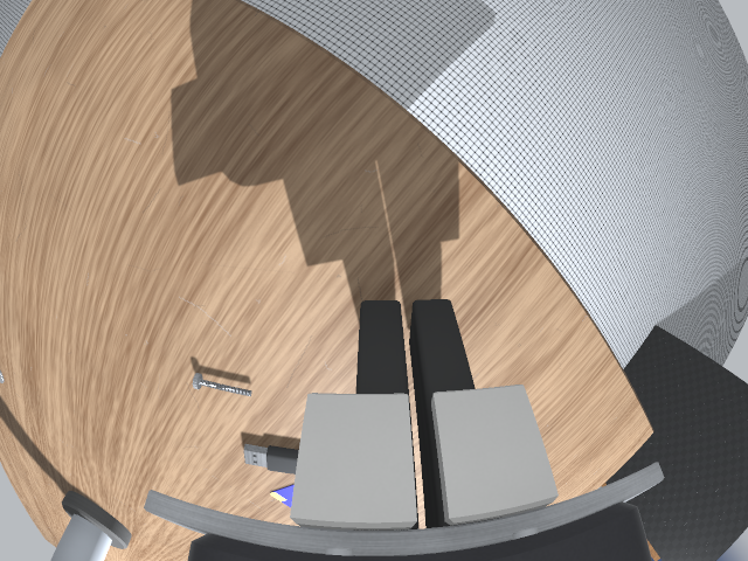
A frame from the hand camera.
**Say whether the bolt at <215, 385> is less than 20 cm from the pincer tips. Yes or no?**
Yes

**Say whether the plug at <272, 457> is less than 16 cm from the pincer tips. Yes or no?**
Yes

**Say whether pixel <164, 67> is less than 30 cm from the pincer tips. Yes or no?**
Yes

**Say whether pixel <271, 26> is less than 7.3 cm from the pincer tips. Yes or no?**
No

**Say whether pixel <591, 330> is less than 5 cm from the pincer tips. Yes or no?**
No

